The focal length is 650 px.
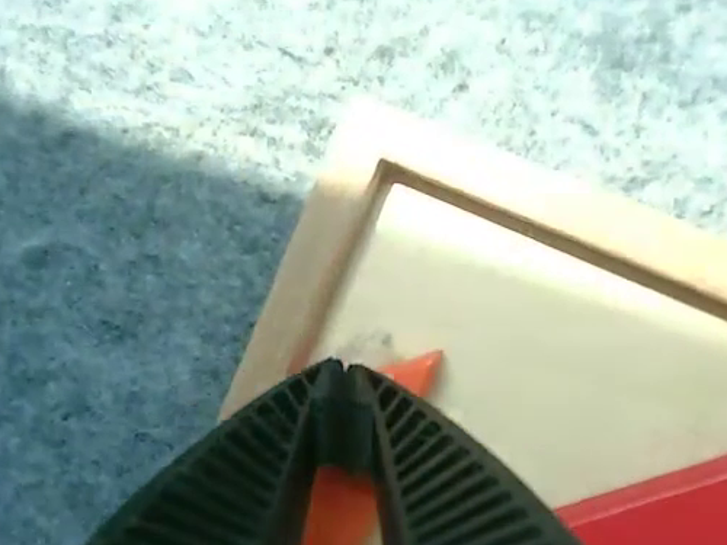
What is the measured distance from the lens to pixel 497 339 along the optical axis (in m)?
0.12

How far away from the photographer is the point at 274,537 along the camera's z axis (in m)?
0.09

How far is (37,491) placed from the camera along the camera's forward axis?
0.15 metres

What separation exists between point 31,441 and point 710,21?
6.47 inches

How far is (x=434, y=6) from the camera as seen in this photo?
0.428 ft

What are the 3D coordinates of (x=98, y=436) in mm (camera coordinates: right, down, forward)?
(-58, 36, 146)

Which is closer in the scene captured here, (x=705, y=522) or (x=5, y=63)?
(x=705, y=522)

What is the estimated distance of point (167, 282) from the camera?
143 mm

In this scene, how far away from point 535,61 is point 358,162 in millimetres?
40

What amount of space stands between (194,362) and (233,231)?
0.095 ft

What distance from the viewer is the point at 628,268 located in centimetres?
11.9

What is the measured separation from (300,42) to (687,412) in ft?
0.34

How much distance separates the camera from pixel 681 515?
110 millimetres

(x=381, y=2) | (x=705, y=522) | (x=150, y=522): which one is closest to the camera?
(x=150, y=522)

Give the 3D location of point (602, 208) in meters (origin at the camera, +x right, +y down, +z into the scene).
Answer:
(0.044, -0.012, 0.119)

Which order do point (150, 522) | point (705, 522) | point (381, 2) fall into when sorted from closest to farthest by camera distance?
point (150, 522), point (705, 522), point (381, 2)

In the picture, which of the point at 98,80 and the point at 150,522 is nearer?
the point at 150,522

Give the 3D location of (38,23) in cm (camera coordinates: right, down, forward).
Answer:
(-7.3, -5.6, 15.1)

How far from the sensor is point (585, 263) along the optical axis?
12.1 centimetres

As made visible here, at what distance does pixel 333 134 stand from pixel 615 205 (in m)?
0.06

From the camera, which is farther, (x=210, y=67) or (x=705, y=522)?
(x=210, y=67)

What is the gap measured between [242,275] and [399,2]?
6.5 cm

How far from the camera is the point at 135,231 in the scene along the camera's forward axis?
14.4cm
